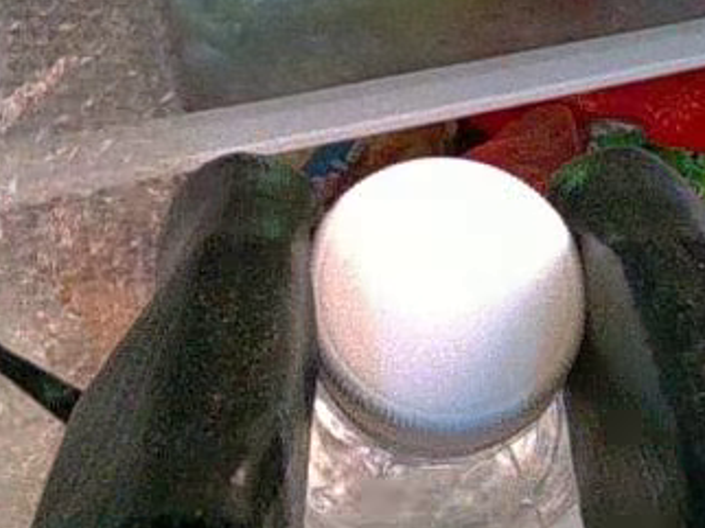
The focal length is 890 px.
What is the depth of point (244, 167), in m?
0.093
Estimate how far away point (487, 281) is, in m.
0.082
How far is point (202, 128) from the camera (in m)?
0.412
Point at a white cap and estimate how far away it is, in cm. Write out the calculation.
Pixel: (445, 264)
Opposite edges: (448, 158), (448, 454)
Apparent size = 454 - 158 = 296 px
Physical size: about 2.9 cm
Distance = focal length * physical size / apparent size = 890 * 2.9 / 296 = 8.7 cm
